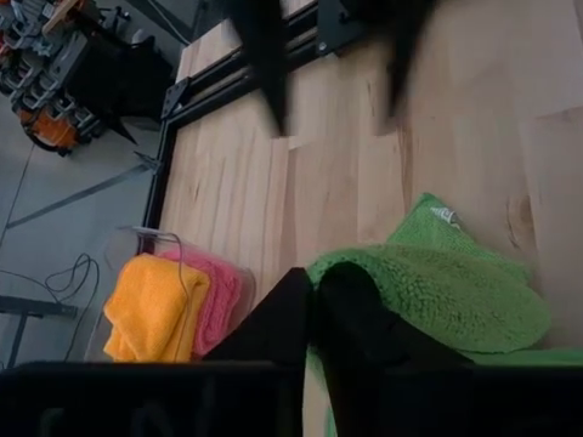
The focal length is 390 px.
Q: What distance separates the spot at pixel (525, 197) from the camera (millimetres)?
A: ~283 millimetres
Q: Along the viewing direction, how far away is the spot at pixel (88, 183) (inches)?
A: ~114.1 inches
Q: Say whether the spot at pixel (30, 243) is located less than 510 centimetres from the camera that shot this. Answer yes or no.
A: Yes
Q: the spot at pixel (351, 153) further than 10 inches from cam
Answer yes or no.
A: Yes
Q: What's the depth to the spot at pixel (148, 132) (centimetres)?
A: ~249.5 centimetres
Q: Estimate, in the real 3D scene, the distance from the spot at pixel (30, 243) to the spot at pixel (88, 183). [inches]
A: ~33.5 inches
